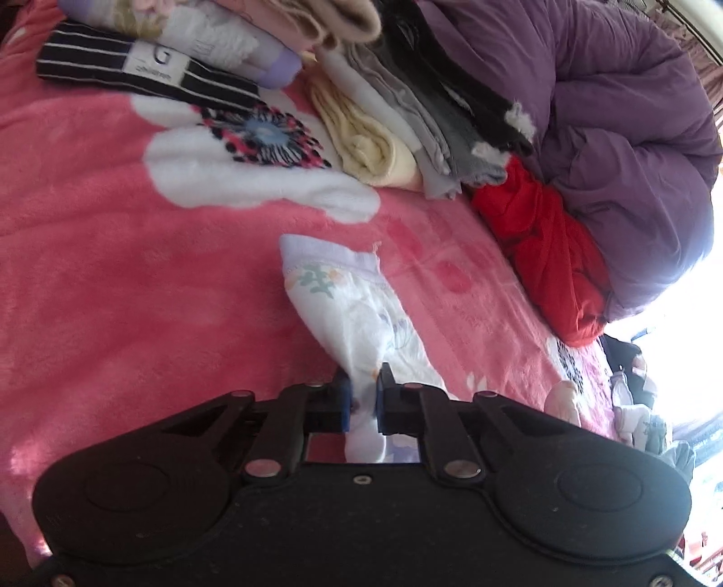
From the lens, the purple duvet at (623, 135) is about 44.6 centimetres away.
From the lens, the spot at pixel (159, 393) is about 11.1 centimetres away.
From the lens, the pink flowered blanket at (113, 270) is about 11.9 centimetres away.
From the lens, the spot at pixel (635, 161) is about 40.3 centimetres away.
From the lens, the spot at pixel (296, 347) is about 16.7 centimetres away.
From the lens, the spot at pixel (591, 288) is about 51.0 centimetres away.
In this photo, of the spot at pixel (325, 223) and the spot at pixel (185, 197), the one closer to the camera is the spot at pixel (185, 197).
